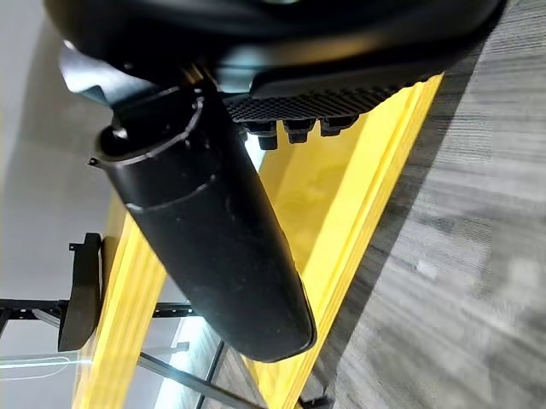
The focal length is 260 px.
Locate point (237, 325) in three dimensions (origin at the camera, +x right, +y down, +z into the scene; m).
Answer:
(-0.009, 0.033, 0.074)

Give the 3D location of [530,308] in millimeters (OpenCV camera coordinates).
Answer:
(434, 161, 423)

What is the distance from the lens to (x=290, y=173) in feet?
2.147

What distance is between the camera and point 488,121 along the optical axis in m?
0.524

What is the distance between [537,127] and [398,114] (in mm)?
285

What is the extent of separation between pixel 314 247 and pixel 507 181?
15.03 inches

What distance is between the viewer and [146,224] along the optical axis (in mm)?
56

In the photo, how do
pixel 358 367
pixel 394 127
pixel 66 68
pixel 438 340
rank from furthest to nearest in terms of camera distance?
pixel 358 367, pixel 438 340, pixel 394 127, pixel 66 68

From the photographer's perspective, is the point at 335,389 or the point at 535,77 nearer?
the point at 535,77

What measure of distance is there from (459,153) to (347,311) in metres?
0.468

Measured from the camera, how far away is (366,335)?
25.45 inches

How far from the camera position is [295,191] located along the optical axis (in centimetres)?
61.7

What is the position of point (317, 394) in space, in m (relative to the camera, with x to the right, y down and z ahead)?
(0.132, 0.513, 0.722)

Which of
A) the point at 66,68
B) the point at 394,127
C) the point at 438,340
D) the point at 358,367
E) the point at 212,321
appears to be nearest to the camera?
the point at 66,68

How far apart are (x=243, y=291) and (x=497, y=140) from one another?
0.653 meters

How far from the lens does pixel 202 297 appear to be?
0.220ft

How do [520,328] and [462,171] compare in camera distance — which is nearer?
[520,328]

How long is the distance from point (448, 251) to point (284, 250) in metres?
0.600

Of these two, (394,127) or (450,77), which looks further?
(450,77)

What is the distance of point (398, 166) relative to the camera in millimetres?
424

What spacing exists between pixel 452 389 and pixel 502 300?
195mm

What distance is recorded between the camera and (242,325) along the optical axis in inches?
2.91

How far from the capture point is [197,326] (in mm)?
1293
